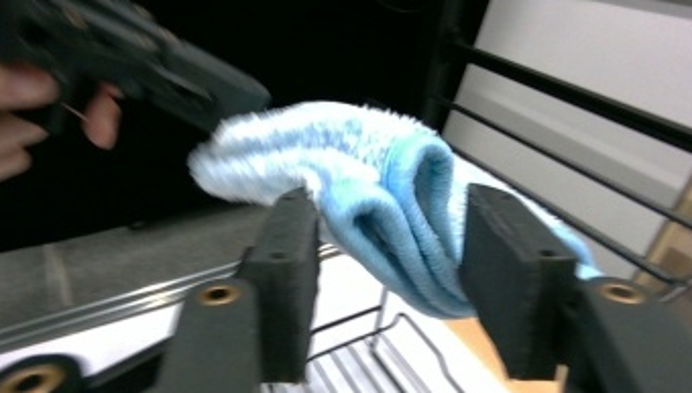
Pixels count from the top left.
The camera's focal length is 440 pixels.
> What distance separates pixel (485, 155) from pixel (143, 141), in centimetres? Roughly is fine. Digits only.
116
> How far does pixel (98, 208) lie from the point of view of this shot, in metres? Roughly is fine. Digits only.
1.35
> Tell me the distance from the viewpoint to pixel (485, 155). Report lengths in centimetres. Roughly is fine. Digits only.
164
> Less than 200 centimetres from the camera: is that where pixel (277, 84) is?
yes
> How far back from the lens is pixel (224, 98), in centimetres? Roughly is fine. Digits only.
17
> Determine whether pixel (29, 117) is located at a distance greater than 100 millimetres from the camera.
yes
